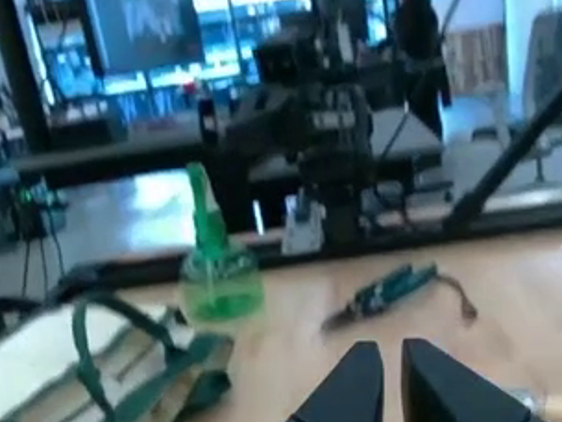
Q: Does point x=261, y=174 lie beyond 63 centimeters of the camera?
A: Yes
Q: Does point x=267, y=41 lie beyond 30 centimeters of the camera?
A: Yes
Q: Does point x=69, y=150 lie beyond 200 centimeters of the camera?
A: No
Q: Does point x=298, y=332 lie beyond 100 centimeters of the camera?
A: No
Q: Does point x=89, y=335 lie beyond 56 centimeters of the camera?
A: No
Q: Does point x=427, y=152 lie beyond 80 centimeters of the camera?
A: Yes
